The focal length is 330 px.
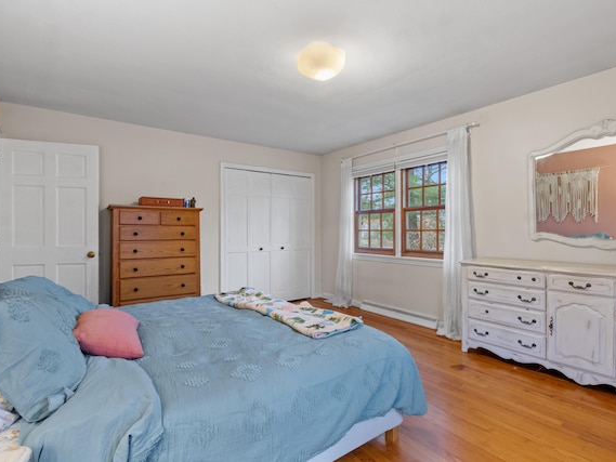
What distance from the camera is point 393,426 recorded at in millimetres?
1786

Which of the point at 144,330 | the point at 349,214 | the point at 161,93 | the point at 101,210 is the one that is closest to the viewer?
the point at 144,330

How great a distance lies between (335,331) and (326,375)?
1.23ft

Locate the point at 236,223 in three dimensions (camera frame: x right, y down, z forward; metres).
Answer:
(-1.03, -0.11, 4.75)

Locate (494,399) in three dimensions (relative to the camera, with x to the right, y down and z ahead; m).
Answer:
(1.31, 1.18, 2.25)

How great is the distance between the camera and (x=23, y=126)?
337 cm

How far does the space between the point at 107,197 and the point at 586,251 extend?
4.83 m

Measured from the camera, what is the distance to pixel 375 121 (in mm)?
3823

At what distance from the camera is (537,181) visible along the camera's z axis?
3019mm

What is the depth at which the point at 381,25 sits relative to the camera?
201 cm

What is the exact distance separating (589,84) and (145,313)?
3.95 meters

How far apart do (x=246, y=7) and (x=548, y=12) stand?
1.77 meters

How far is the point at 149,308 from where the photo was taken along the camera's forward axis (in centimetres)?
242

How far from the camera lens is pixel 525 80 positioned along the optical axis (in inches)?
109

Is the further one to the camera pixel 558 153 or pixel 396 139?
pixel 396 139

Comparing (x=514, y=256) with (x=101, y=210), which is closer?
(x=514, y=256)

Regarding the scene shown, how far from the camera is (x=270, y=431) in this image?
1.24 metres

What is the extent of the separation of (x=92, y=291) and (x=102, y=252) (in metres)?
0.54

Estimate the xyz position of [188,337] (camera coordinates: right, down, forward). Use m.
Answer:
(-0.65, 0.58, 1.80)

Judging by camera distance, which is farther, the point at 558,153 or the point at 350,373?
the point at 558,153

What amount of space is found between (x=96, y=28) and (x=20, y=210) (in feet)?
6.70

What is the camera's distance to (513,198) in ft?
10.5

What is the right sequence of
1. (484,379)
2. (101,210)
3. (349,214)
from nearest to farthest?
(484,379) → (101,210) → (349,214)
